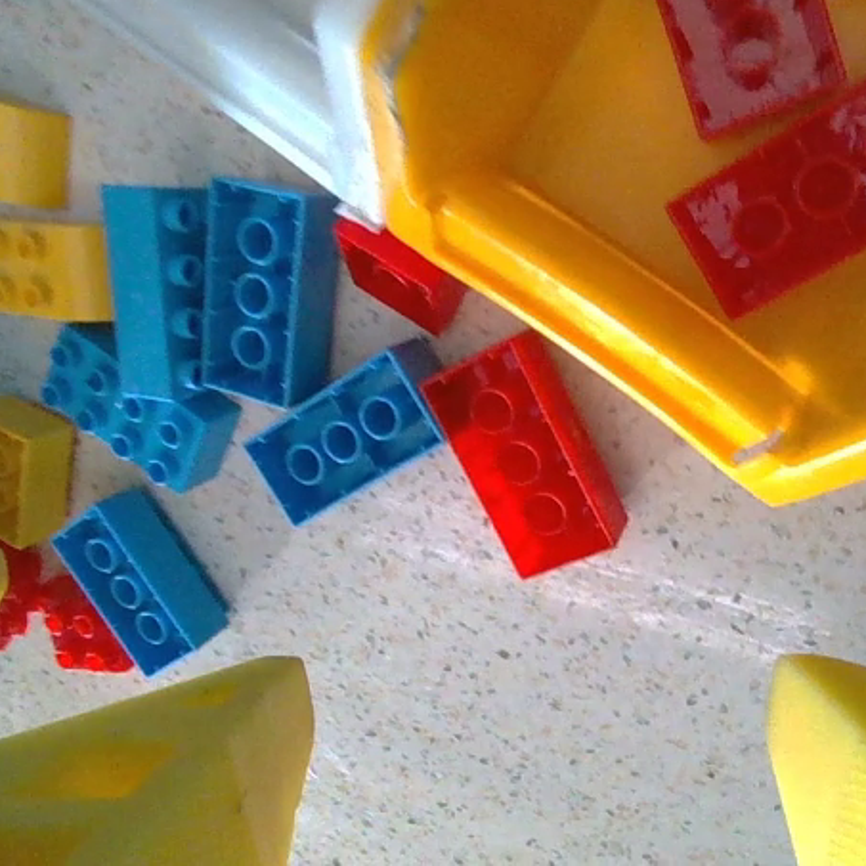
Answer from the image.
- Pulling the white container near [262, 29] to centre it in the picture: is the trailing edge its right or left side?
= left
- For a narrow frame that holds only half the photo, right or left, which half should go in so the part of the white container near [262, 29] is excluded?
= right
